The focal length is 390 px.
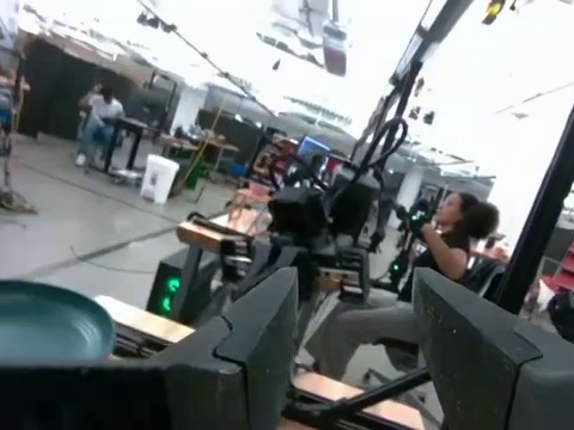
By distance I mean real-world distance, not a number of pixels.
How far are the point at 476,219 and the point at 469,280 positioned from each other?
350 millimetres

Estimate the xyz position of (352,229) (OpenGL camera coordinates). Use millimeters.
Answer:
(81, -18, -470)

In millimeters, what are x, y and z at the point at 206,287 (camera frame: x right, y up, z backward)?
(-476, -433, -2370)

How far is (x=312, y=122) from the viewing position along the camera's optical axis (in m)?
5.34

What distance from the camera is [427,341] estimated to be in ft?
0.29

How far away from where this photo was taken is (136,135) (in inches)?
229.73

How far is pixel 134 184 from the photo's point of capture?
598.9 centimetres

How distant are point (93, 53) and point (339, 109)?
347.2cm

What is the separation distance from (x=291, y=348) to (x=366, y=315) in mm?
2128

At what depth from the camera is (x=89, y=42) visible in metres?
5.59

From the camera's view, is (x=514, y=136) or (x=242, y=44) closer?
(x=514, y=136)

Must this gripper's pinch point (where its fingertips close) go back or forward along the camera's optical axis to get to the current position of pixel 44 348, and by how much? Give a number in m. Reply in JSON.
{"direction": "forward", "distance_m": 0.290}

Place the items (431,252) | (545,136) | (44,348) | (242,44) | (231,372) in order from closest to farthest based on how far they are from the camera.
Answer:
(231,372), (44,348), (431,252), (545,136), (242,44)

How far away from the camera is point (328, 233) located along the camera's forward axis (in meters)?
0.45

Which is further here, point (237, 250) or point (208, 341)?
point (237, 250)

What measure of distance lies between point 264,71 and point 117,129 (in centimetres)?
231.5

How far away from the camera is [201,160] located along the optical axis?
224.26 inches

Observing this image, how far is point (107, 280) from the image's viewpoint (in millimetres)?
3089

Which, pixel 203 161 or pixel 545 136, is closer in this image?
pixel 545 136

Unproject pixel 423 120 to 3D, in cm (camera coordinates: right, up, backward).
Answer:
(171.3, 119.0, -469.7)

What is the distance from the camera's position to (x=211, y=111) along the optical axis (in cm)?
556.5

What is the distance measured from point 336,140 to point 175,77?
7.902 feet

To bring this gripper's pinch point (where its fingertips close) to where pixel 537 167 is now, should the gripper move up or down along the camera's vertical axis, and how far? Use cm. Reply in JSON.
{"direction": "up", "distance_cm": 59.7}

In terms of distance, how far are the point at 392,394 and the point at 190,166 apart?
5396mm

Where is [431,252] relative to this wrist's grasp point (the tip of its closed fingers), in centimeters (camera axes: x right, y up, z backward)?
(76.8, -18.6, -194.1)

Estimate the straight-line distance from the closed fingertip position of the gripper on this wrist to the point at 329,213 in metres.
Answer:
0.36

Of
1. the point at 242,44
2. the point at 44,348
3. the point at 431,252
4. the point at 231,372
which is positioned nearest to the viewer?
the point at 231,372
